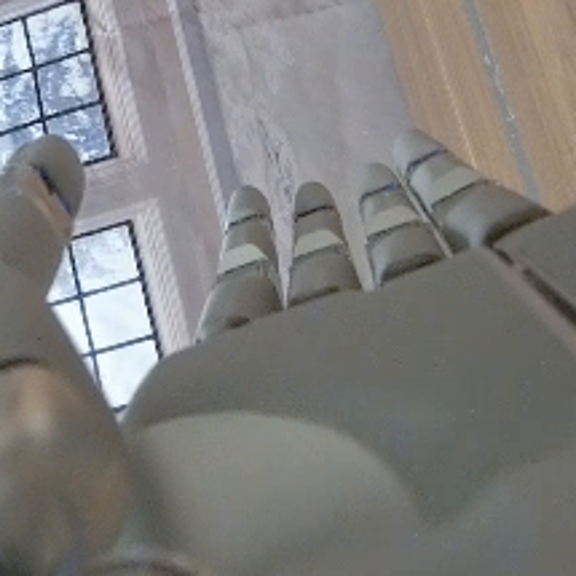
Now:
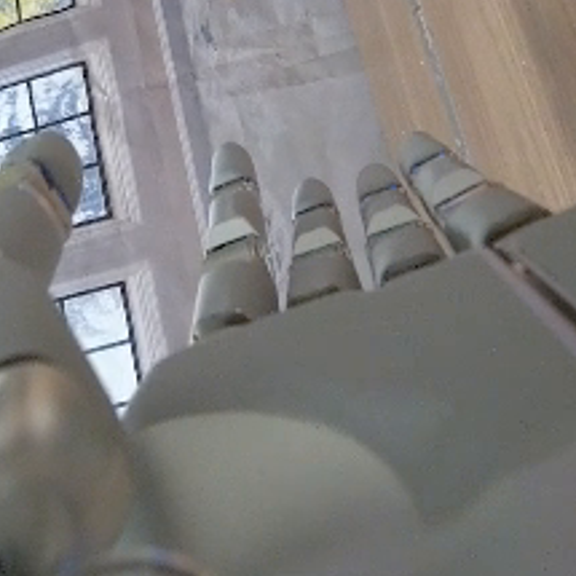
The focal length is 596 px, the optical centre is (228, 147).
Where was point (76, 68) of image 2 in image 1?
[73, 3]
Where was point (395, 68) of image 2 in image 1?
out of view
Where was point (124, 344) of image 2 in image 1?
[134, 282]
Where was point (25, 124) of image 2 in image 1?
[22, 64]
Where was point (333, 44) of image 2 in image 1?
out of view
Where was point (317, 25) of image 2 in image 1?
out of view
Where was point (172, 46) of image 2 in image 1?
out of view
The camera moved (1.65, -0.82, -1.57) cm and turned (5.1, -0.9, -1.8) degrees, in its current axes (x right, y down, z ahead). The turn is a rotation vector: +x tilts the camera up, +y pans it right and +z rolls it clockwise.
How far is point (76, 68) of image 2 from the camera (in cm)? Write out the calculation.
Same point in image 1: (73, 3)
Lens distortion: small, but non-square pixels can throw off triangulation
Depth ≈ 67.8 cm
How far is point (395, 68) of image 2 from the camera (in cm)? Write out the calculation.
Same point in image 1: out of view, so can't triangulate
Depth ≈ 48.8 cm
